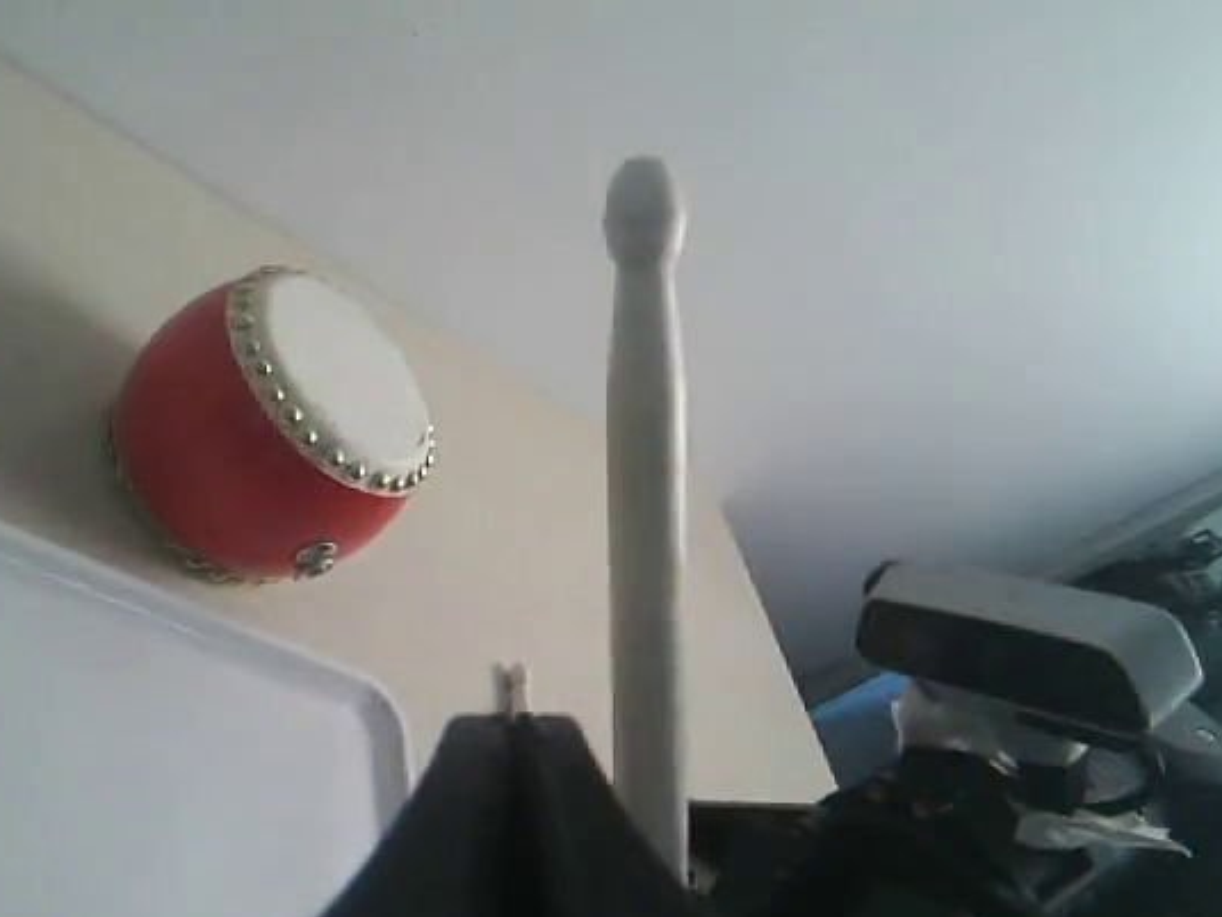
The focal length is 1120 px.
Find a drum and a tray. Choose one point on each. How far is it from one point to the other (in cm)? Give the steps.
Drum: at (270, 416), depth ≈ 46.9 cm
Tray: at (96, 797), depth ≈ 42.3 cm
Offset in the image plane ≈ 15.6 cm
Depth offset = 46.9 - 42.3 = 4.6 cm
Distance = sqrt(offset in the image plane^2 + depth offset^2) = sqrt(15.6^2 + 4.6^2) = 16.3 cm
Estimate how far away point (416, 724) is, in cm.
58.8
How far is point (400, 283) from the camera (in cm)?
81.9
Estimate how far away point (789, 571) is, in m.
1.303
